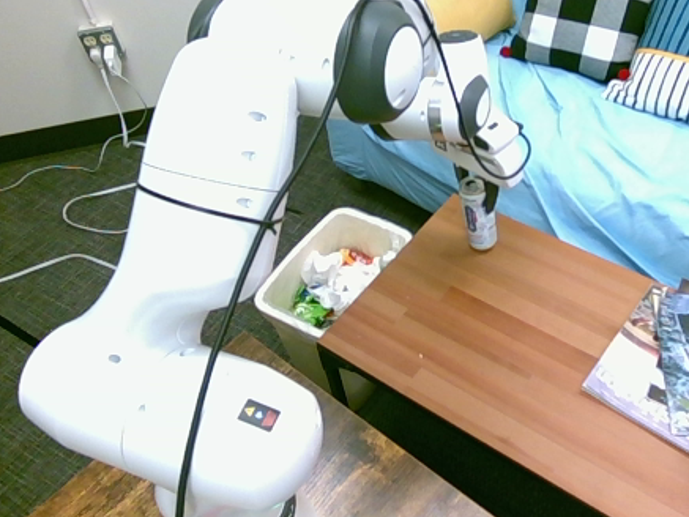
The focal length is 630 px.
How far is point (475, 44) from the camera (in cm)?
92.6
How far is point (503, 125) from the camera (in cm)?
101.1
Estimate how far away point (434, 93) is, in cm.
89.6
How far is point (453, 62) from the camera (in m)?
0.911
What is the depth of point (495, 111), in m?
1.028
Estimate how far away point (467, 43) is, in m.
0.918
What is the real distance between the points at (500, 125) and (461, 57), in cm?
14.3
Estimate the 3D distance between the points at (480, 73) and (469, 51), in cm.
3.6
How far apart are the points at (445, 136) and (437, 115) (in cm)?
3.6
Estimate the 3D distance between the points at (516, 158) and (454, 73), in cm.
19.3
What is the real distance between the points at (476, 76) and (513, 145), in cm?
14.8
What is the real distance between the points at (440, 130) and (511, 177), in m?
0.181
